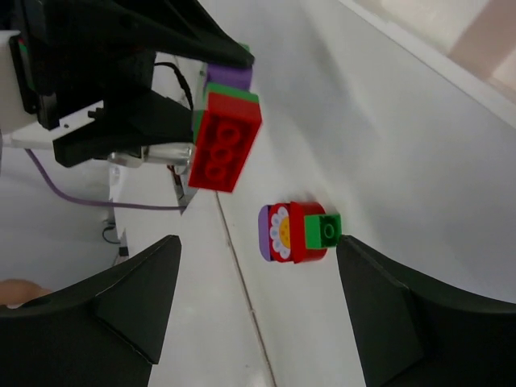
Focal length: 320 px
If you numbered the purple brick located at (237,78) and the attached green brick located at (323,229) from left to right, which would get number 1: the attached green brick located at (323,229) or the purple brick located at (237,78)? the purple brick
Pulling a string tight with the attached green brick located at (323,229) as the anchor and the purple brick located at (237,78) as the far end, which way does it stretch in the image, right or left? left
